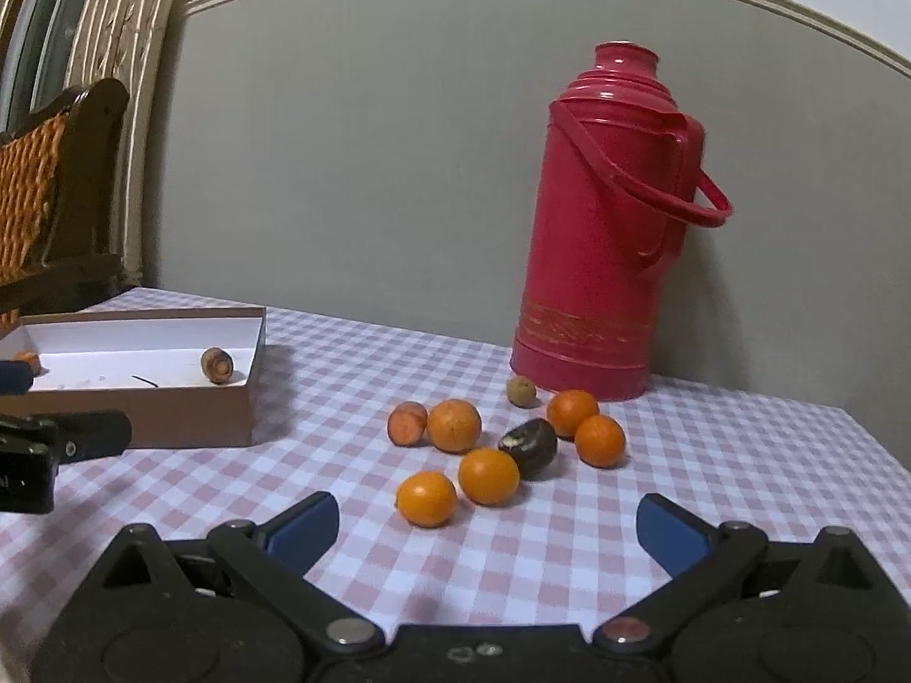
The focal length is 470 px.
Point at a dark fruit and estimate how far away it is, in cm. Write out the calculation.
Pixel: (530, 443)
Edge pixels: (517, 427), (548, 464)
Size in pixels = sqrt((548 - 517)**2 + (464 - 427)**2) = 48 px
Physical size ~ 3.2 cm
Depth = focal length * physical size / size in pixels = 470 * 3.2 / 48 = 31.3 cm
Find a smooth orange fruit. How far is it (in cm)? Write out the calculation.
Pixel: (489, 474)
Edge pixels: (458, 476), (519, 476)
Size in pixels = 519 - 458 = 61 px
Physical size ~ 3.6 cm
Depth = focal length * physical size / size in pixels = 470 * 3.6 / 61 = 27.7 cm
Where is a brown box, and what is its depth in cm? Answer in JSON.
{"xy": [137, 364], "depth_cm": 37.2}
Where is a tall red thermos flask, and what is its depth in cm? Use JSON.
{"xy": [621, 177], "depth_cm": 32.7}
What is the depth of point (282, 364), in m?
0.43
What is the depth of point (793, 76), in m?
0.41
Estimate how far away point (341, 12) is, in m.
0.49
